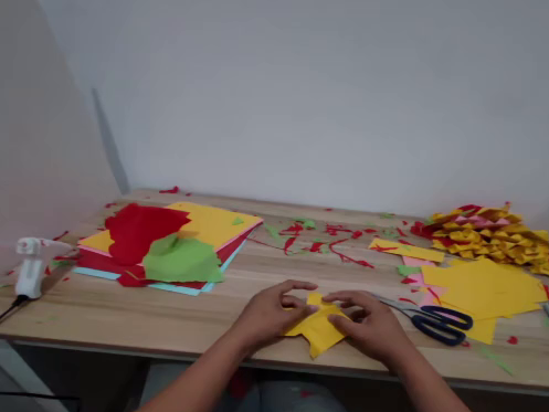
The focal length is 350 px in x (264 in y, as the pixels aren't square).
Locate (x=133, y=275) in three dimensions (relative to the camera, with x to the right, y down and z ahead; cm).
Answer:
(-21.0, 13.6, 50.7)

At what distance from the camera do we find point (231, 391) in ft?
1.37

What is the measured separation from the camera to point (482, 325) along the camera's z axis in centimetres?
46.4

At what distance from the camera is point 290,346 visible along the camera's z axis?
39.5cm

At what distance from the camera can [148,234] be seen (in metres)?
0.57

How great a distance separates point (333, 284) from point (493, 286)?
30.2cm

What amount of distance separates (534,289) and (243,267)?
1.728 ft

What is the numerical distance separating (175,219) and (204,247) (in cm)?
8.0

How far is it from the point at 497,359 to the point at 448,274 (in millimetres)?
237

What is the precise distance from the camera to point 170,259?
567mm

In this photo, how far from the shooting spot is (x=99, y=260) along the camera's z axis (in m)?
0.57

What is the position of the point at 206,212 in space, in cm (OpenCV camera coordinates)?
(-15.1, 2.1, 79.8)

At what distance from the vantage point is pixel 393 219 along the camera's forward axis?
87.3 centimetres

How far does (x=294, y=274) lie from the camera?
0.57 meters

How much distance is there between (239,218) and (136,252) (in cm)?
26.5

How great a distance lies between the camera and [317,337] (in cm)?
40.5

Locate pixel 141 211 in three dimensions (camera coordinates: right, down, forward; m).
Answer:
(-0.218, 0.016, 0.593)
